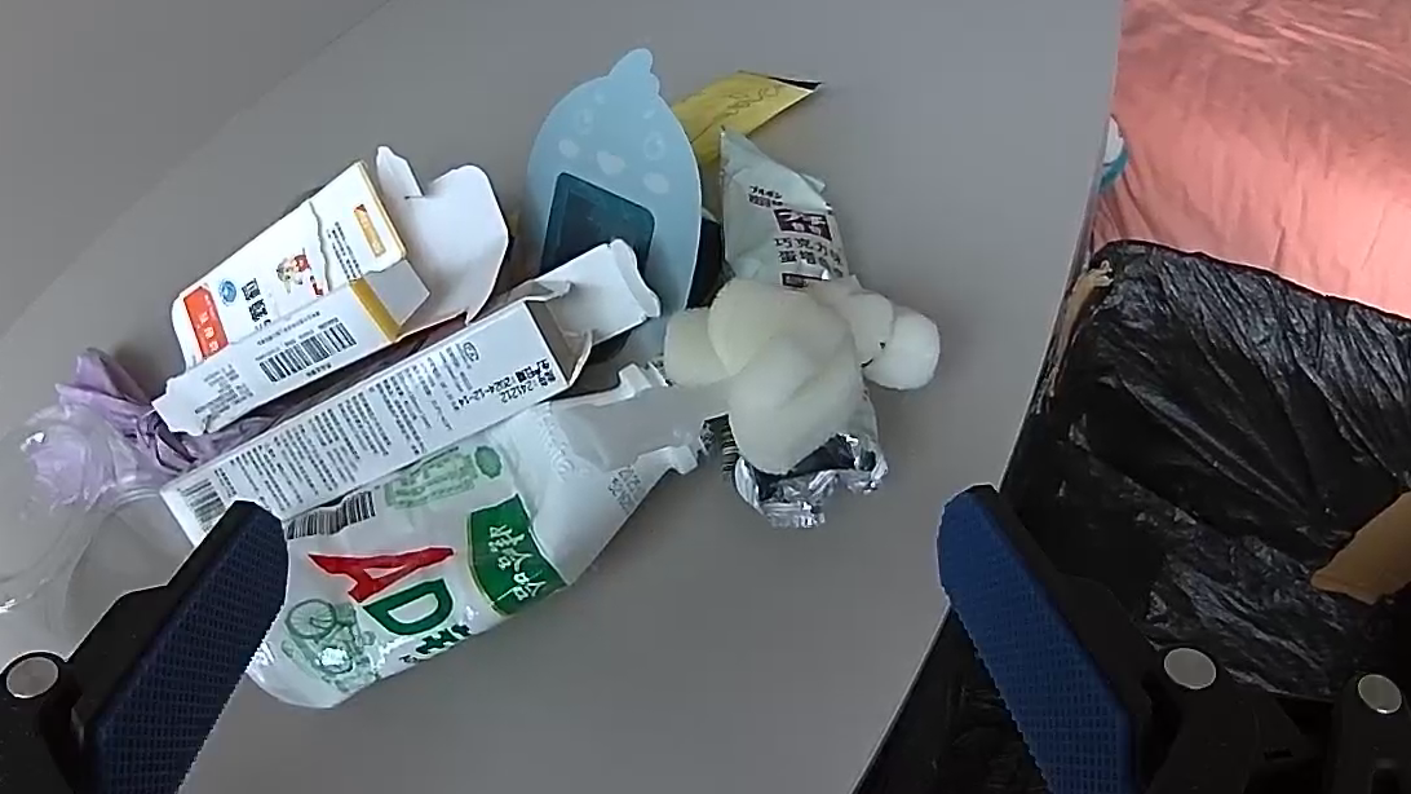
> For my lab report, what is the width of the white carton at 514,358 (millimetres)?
Best guess: 27 mm.
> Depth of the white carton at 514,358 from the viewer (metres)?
0.212 m.
